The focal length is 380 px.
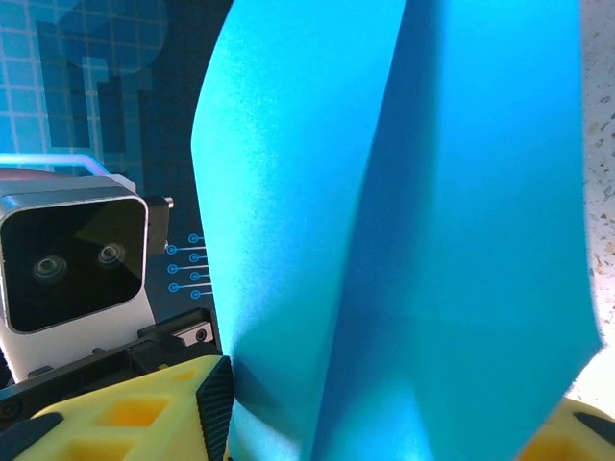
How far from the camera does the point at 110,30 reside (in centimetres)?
57.2

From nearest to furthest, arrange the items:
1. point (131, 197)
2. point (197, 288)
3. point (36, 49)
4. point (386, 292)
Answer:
point (386, 292) → point (131, 197) → point (36, 49) → point (197, 288)

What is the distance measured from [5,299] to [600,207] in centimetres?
21.0

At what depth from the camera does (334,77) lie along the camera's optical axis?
0.06m

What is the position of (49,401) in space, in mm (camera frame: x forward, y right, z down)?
(122, -85, 55)

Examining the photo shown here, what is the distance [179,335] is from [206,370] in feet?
0.31

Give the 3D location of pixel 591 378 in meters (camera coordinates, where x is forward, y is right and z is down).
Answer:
(0.153, 0.116, 0.059)

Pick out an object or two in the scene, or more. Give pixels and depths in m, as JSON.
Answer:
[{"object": "paper", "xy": [404, 241], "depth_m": 0.058}]

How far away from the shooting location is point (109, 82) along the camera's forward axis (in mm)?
584

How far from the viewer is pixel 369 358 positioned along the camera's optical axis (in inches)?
2.54

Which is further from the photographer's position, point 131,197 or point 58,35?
point 58,35

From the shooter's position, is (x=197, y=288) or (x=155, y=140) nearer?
(x=155, y=140)

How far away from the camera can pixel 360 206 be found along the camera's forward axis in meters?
0.06

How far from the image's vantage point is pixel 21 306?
0.378ft

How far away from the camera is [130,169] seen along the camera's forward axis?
62.1 centimetres

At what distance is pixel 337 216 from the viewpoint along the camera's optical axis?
0.07m

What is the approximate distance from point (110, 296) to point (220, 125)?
0.09 meters

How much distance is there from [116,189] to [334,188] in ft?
0.32
